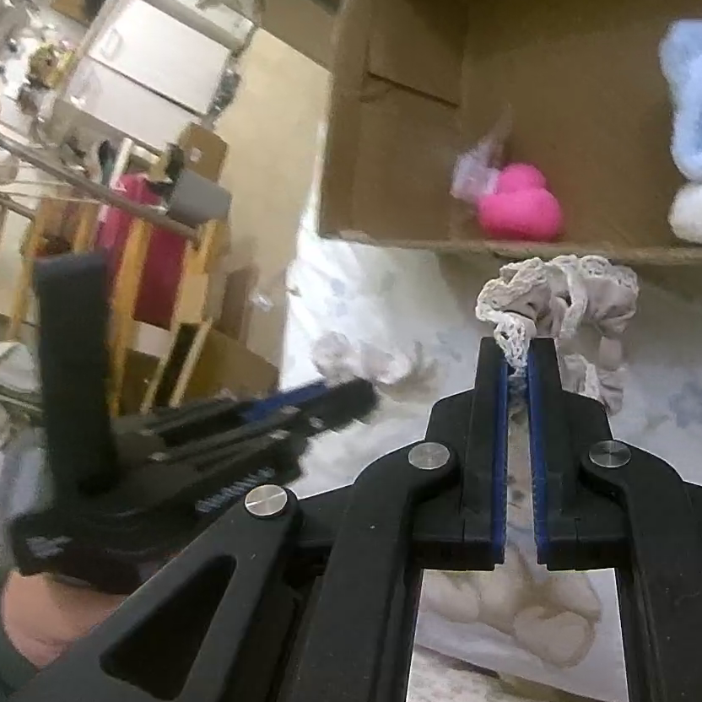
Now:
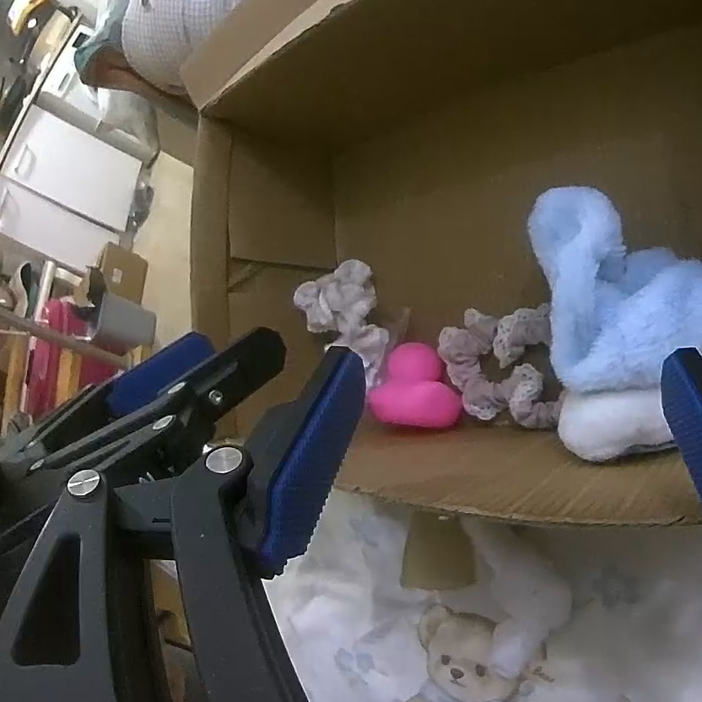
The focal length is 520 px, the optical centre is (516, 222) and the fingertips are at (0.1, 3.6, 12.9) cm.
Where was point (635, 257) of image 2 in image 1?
out of view
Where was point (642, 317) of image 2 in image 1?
out of view
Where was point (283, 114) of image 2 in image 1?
out of view
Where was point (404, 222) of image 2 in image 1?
[531, 61]
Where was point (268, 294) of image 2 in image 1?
[395, 112]
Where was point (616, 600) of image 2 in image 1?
[691, 419]
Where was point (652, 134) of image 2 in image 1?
out of view
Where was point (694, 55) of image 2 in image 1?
out of view
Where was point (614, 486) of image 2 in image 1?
out of view
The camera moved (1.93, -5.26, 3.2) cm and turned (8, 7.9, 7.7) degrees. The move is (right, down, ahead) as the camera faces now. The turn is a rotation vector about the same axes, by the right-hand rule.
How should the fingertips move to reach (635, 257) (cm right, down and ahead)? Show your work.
In image 1: out of view, so can't triangulate
Depth ≈ 19.6 cm
Right of the camera = (x - centre x) · depth / focal length = (635 - 516) · 19.6 / 520 = 4.5 cm
Down from the camera = (y - centre y) · depth / focal length = (257 - 222) · 19.6 / 520 = 1.3 cm
Offset = (right, down, depth) - fingertips = (4.5, 1.3, 19.6) - (0.1, 3.6, 12.9) = (4.4, -2.3, 6.7) cm
Between the fingers? no
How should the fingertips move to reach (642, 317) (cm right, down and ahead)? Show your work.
In image 1: out of view, so can't triangulate
Depth ≈ 15.6 cm
Right of the camera = (x - centre x) · depth / focal length = (642 - 516) · 15.6 / 520 = 3.8 cm
Down from the camera = (y - centre y) · depth / focal length = (317 - 222) · 15.6 / 520 = 2.9 cm
Offset = (right, down, depth) - fingertips = (3.8, 2.9, 15.6) - (0.1, 3.6, 12.9) = (3.7, -0.7, 2.7) cm
Between the fingers? no
